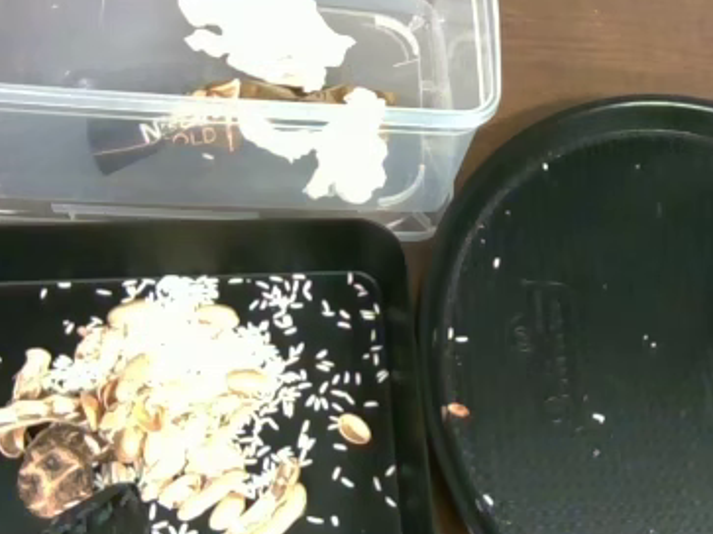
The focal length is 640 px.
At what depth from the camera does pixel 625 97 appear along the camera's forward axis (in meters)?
0.399

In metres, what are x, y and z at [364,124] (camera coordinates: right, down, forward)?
(0.004, -0.060, 0.277)

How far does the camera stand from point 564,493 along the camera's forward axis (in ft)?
0.995

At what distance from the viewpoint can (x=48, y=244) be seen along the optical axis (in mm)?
329

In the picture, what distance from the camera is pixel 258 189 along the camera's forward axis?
0.344 meters

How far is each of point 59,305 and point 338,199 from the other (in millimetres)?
147

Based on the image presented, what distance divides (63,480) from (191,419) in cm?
5.5

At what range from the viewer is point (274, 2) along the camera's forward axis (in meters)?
0.403

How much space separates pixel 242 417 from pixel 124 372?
5.9cm

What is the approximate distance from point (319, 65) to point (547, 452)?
257 mm

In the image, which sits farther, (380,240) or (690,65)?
(690,65)

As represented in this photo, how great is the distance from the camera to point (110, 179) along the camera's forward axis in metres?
0.338

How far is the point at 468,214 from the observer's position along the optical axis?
1.201ft

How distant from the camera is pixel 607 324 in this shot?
34.5cm

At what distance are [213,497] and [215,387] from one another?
5.1 cm

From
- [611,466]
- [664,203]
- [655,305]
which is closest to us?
[611,466]

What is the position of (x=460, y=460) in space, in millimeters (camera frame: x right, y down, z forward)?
(51, 95, 306)

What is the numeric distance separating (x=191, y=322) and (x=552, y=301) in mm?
193

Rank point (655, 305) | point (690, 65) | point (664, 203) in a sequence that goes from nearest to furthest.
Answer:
point (655, 305) → point (664, 203) → point (690, 65)

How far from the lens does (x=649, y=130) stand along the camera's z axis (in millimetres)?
409

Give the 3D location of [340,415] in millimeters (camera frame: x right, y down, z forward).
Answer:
(-7, 73, 319)

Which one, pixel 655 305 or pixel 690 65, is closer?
pixel 655 305
